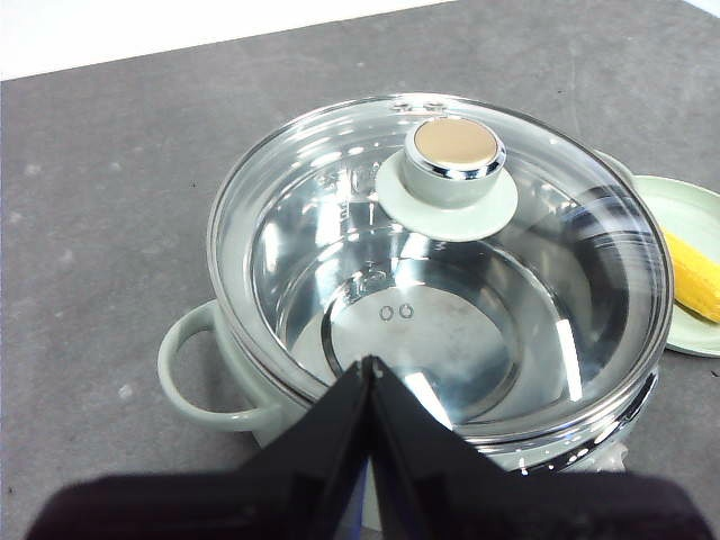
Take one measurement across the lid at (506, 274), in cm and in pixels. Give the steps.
Actual span: about 23.6 cm
Edges: (212, 216), (670, 307)
Apparent span = sqrt((670 - 212)^2 + (307 - 216)^2) = 467 px
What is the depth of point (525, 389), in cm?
29.3
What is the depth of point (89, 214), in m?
0.481
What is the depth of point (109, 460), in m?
0.330
